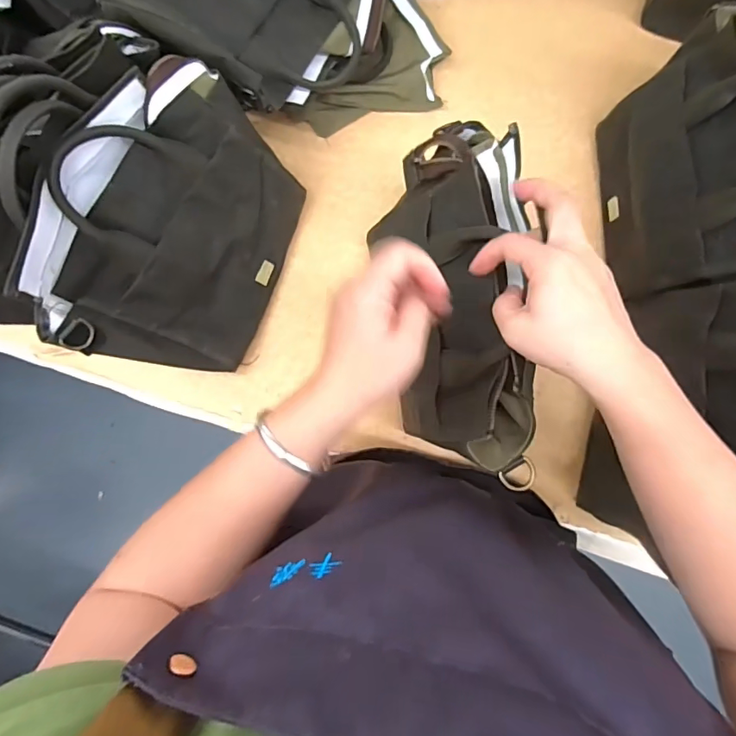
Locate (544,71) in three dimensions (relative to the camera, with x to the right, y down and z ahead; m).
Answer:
(0.237, -0.402, 0.609)

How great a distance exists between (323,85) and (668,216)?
401 mm

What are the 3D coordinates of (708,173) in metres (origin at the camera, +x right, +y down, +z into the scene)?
(0.321, -0.184, 0.437)

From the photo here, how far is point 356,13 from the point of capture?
53.0cm

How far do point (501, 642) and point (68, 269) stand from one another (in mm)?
445

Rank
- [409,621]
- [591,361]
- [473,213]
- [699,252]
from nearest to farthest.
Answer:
[409,621] → [591,361] → [473,213] → [699,252]

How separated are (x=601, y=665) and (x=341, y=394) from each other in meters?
0.183

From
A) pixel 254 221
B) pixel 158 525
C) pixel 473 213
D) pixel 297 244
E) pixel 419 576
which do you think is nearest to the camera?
pixel 419 576

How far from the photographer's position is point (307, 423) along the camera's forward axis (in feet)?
1.047

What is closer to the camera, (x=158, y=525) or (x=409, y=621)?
(x=409, y=621)

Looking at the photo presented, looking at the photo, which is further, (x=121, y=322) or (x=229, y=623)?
(x=121, y=322)

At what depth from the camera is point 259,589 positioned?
0.885 feet

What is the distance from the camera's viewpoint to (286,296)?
58.0cm

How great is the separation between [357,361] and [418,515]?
3.97 inches

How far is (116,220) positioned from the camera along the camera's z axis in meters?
0.444

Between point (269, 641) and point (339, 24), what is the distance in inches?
23.22

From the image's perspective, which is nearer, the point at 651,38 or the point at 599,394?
the point at 599,394

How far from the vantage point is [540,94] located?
1.986 feet

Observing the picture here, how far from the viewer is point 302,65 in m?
0.513

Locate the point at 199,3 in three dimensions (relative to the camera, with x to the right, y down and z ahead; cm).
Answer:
(-18.6, -40.3, 49.0)

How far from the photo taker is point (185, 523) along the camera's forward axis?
323 mm

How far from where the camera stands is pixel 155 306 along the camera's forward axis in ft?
1.597

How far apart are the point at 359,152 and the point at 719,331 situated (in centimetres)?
43.7
